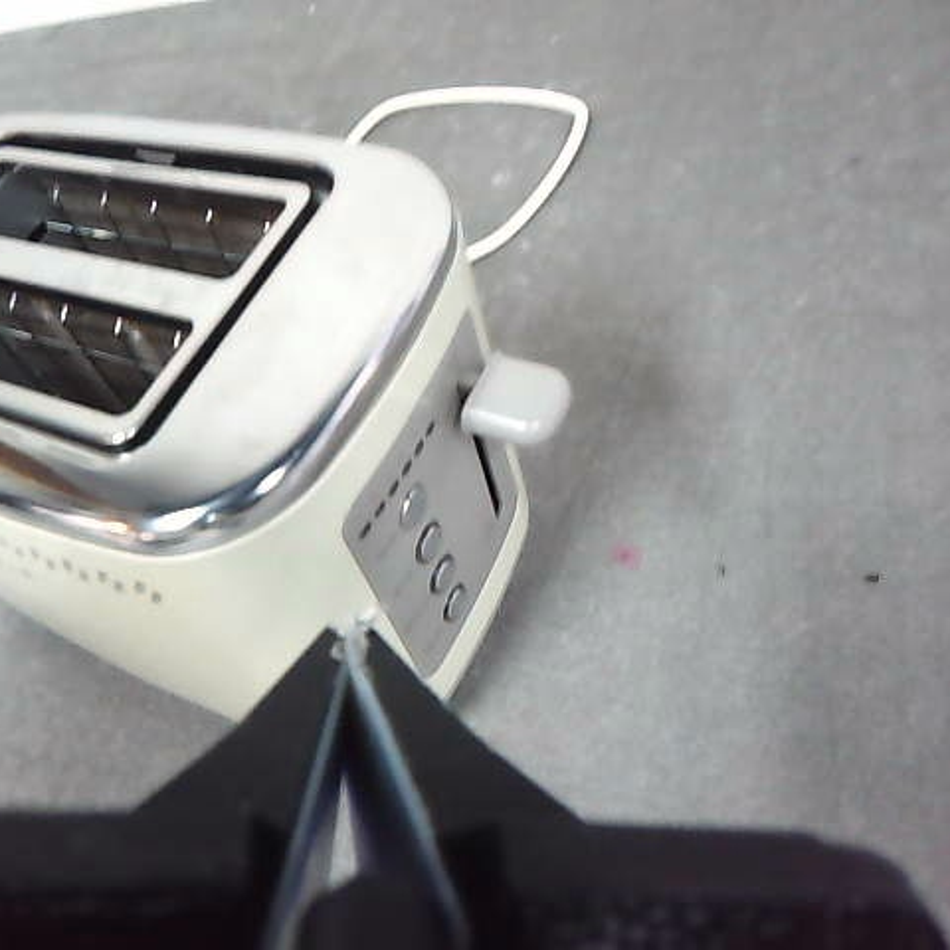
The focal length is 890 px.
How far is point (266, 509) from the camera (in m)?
0.21
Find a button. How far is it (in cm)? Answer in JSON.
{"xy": [430, 543], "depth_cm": 27.7}
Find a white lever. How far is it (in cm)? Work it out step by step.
Location: (517, 404)
Endpoints: (473, 390), (565, 415)
Apparent span = sqrt((565 - 473)^2 + (415 - 390)^2) = 95 px
Real span: about 2.8 cm
Depth = focal length * real span / apparent span = 890 * 2.8 / 95 = 26.2 cm
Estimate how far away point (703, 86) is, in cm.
51.8
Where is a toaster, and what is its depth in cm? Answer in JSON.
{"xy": [171, 371], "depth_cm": 23.7}
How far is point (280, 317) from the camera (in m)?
0.24
